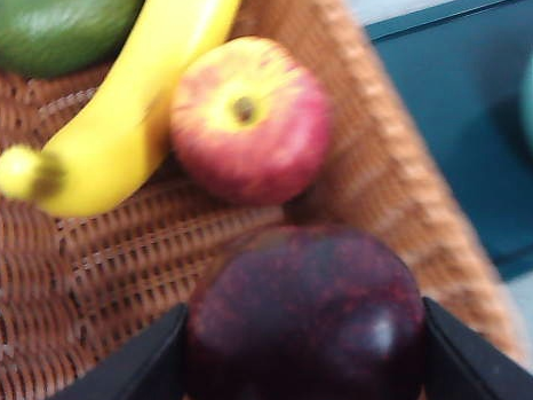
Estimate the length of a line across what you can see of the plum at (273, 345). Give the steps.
Real size ≈ 4.8 cm
Endpoints: (187, 345), (423, 345)
Apparent size = 423 - 187 = 236 px
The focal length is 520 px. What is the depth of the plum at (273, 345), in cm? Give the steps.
Depth = focal length · real size / apparent size = 520 · 4.8 / 236 = 10.6 cm
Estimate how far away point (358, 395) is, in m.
0.094
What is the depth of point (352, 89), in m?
0.238
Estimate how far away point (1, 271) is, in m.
0.211
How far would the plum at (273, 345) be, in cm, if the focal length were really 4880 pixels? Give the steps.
Depth = focal length · real size / apparent size = 4880 · 4.8 / 236 = 99.3 cm
